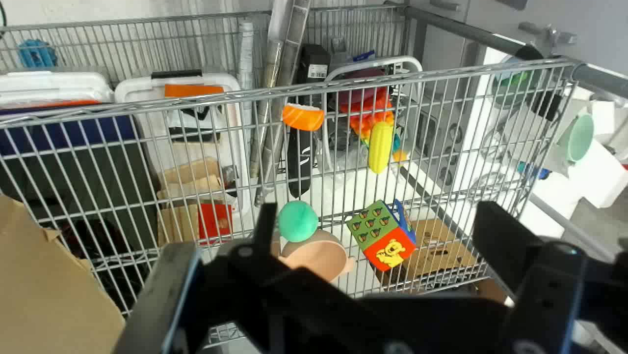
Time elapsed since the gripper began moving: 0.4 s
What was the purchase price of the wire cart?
The photo cannot show its price.

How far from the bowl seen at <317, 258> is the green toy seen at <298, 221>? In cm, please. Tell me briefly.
It's about 11.5 centimeters.

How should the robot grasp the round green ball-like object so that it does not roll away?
Close the fingers gently around its sides.

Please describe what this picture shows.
A black gripper is positioned in front of a metal wire cart, with colourful toys, a pinkish-brown cup or bowl, cardboard and plastic containers in view.

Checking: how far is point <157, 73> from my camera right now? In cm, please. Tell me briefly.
About 85.7 centimeters from the camera.

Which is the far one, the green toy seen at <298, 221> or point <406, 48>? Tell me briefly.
Point <406, 48> is further.

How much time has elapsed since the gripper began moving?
The elapsed time is 0.4 s.

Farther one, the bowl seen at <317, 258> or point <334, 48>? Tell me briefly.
Point <334, 48>, I'd say.

